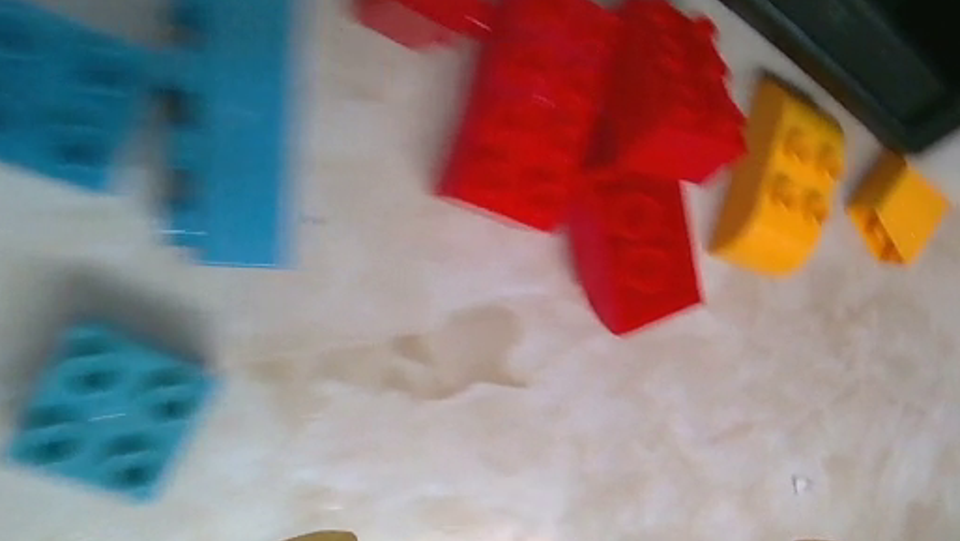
### I'd like to know the width of the red lego at (629, 233). Measure in centimetres. Leave out the unit.
3.5

### Guess how far the yellow lego at (895, 208) is from the lens. Measure in centimetres. Leave out the unit.
27.7

### what is distance between the red lego at (629, 233) and the orange-yellow studded plastic brick at (775, 212)
Measure in centimetres. Leave out the unit.
6.0

